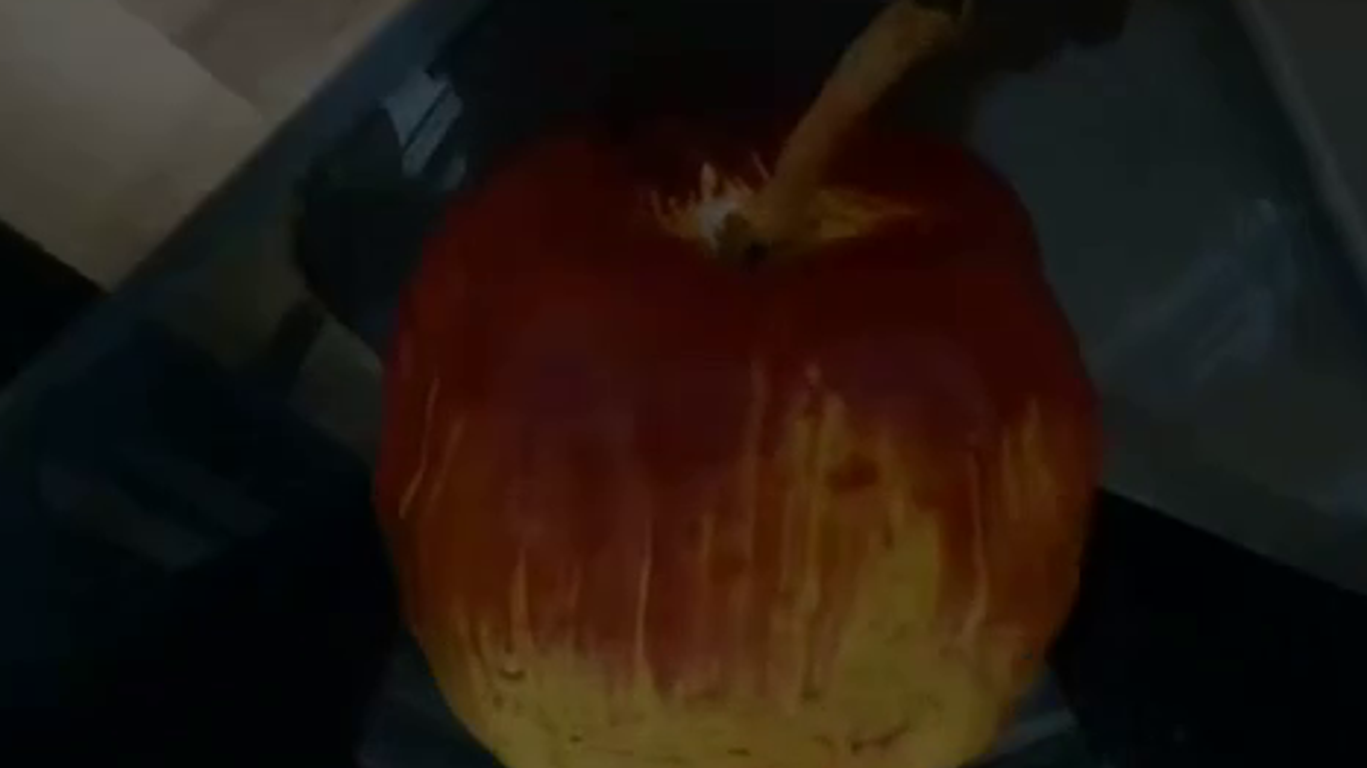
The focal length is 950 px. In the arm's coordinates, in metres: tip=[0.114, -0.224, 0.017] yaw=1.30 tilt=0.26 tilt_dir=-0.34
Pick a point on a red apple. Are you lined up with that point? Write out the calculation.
Red apple: at (737, 490)
Going straight down, the gripper lands at: (727, 516)
Error right in the image ~ -0.002 m
Error up in the image ~ 0.026 m
Image right, in the arm's axes = (cos(yaw), sin(yaw)) = (cos(1.30), sin(1.30)) = (0.267, 0.964)
Image up, in the arm's axes = (-sin(yaw), cos(yaw)) = (-0.964, 0.267)
Move = error right * image right + error up * image up = -0.002 * (0.267, 0.964) + 0.026 * (-0.964, 0.267) = (-0.026, 0.005) m
New position = tip + move = (0.114, -0.224) + (-0.026, 0.005) = (0.088, -0.219) m
Distance to move = sqrt((-0.026)**2 + 0.005**2) = 0.026 m
Lined up (within 0.02 m)? 0.026 >= 0.02, so no
